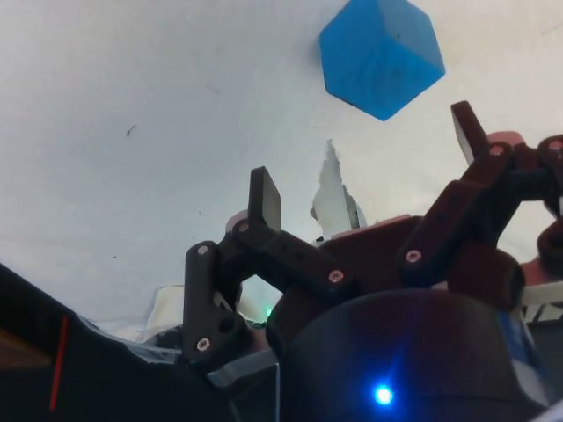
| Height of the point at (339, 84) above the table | 0.052 m |
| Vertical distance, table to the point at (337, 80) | 0.051 m |
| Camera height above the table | 0.277 m |
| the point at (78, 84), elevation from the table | 0.000 m |
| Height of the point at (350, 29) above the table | 0.024 m |
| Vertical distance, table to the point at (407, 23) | 0.026 m |
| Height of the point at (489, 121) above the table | 0.000 m |
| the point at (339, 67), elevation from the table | 0.044 m |
